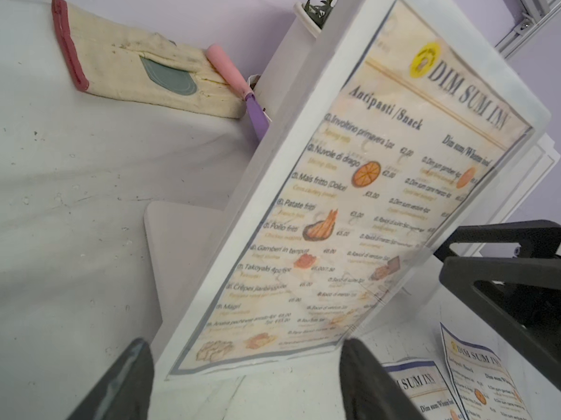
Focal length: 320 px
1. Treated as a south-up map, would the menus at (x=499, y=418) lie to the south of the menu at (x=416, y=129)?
No.
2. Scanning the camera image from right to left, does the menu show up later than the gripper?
No.
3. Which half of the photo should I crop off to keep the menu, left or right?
Left.
